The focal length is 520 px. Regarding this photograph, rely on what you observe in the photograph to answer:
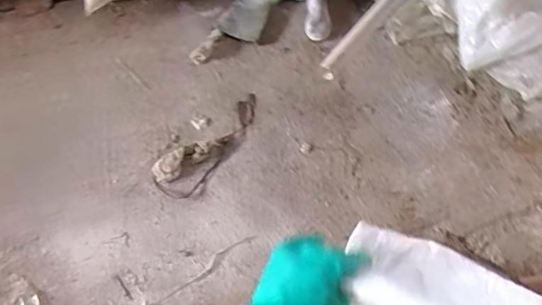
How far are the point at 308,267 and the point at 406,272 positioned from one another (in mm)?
135

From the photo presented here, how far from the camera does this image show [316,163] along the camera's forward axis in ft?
5.590

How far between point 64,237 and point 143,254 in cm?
24.1

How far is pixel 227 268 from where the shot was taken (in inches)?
59.39

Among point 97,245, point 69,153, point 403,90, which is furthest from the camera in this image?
point 403,90

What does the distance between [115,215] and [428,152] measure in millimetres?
1048

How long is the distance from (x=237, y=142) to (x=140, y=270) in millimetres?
523

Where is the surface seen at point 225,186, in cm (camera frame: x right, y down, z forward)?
(-14.4, 10.8, 165.9)

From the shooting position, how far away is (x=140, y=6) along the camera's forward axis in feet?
6.689

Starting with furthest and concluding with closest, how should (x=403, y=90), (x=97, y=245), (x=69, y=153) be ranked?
(x=403, y=90)
(x=69, y=153)
(x=97, y=245)

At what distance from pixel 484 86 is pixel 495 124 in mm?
182

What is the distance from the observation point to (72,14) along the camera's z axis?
6.682ft

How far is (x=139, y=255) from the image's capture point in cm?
151.8

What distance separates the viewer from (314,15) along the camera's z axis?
2.014 m

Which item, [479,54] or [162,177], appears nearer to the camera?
[162,177]

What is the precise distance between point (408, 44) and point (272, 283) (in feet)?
5.416

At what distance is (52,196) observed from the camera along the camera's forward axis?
1.601 meters

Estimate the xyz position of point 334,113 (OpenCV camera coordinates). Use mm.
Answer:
(222, -138, 1820)

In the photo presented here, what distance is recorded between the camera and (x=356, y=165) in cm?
173.7

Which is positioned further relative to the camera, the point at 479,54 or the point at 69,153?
the point at 479,54

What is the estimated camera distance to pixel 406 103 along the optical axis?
186.0cm

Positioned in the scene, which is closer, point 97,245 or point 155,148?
point 97,245

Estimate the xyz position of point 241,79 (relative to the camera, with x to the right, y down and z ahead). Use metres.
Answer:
(-0.105, -0.259, 1.849)
